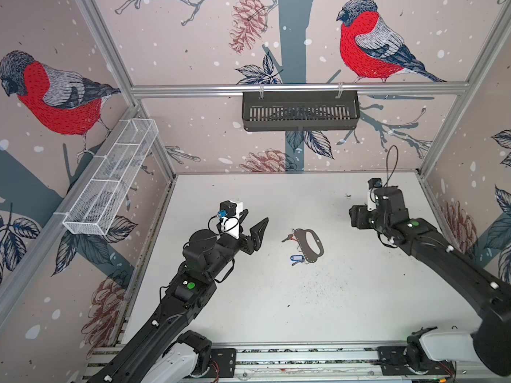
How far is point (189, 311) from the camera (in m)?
0.53
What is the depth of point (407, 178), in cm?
123.2
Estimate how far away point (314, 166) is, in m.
1.27
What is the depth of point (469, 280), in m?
0.47
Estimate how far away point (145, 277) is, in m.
0.93
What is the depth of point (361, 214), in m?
0.76
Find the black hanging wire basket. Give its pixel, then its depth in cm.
(282, 111), 110.7 cm
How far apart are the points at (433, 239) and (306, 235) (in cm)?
53.1
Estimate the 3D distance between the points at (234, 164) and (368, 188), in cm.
70.4
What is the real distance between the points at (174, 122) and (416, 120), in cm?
100.0
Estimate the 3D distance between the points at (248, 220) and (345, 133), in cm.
56.0
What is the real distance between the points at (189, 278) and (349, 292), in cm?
54.5
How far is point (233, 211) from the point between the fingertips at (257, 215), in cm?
12.9
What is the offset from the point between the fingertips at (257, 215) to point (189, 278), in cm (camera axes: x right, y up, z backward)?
-13.0, -12.6, 15.5
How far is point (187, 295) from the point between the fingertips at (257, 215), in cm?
27.1
